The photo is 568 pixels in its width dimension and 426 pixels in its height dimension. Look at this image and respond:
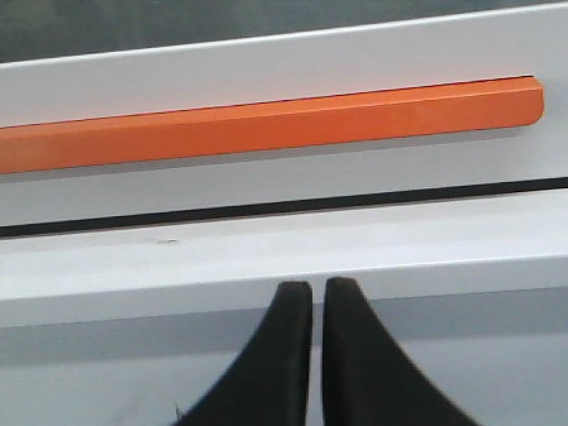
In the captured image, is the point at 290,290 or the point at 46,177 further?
the point at 46,177

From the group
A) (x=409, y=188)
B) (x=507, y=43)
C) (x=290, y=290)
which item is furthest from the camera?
(x=409, y=188)

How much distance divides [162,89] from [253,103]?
0.053 m

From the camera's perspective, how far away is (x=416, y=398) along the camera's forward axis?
0.078m

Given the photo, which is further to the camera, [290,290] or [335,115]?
[335,115]

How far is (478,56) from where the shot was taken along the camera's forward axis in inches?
13.41

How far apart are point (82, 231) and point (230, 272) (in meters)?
0.121

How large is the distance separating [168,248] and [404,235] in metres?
0.137

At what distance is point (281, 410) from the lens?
0.075 m

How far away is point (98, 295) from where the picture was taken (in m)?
0.354

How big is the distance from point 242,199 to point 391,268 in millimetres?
107

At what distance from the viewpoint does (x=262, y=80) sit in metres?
0.357

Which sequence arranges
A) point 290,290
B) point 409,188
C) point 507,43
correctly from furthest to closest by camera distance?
point 409,188, point 507,43, point 290,290

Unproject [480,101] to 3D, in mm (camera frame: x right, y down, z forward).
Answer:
(107, -61, 332)

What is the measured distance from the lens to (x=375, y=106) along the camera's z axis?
0.338 meters

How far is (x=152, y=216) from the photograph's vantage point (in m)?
0.411

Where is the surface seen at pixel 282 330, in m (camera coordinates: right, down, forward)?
(0.000, 0.018, 0.096)

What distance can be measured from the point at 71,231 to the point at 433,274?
231mm

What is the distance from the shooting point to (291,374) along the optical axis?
0.084 m

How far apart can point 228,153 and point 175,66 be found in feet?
0.194

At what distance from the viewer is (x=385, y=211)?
37.4 centimetres

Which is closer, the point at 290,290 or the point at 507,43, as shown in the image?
the point at 290,290

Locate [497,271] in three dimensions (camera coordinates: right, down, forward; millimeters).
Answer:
(115, 31, 333)
